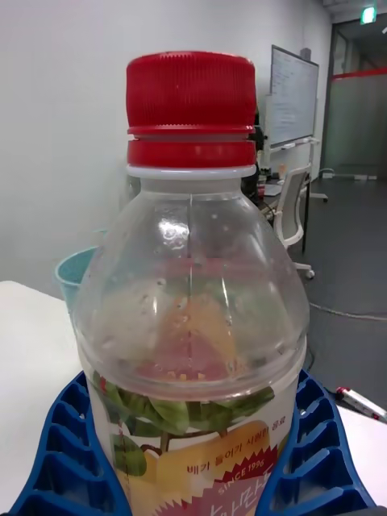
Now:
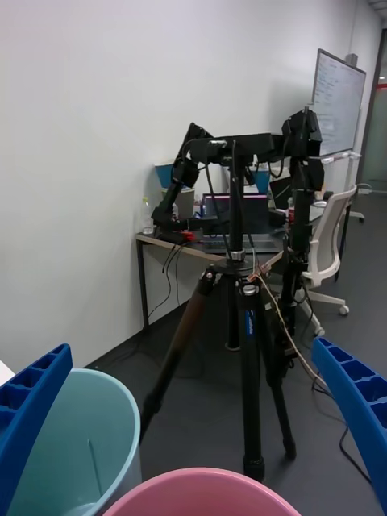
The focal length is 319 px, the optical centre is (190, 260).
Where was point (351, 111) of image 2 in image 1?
[308, 100]
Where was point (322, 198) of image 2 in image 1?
[284, 177]
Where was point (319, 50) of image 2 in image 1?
[273, 46]
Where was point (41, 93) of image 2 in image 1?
[35, 93]
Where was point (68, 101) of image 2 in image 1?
[57, 100]
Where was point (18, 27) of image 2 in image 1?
[13, 37]
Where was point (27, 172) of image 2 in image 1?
[27, 161]
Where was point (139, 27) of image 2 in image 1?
[112, 33]
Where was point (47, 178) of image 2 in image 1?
[44, 167]
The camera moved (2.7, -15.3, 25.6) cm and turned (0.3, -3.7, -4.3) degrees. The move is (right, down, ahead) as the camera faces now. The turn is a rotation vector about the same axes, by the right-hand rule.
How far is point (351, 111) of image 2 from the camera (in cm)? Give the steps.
Match in image 1: (308, 100)
Lens distortion: small
With the camera's turn undone = (308, 100) rotated by (-0.3, 3.7, 4.3) degrees = (344, 108)
Disparity in x = 344 - 351 = -7 px, too small to triangulate
Estimated depth ≈ 363.3 cm
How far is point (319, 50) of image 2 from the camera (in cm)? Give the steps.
Match in image 1: (273, 46)
Lens distortion: too large to triangulate
Estimated depth ≈ 257.3 cm
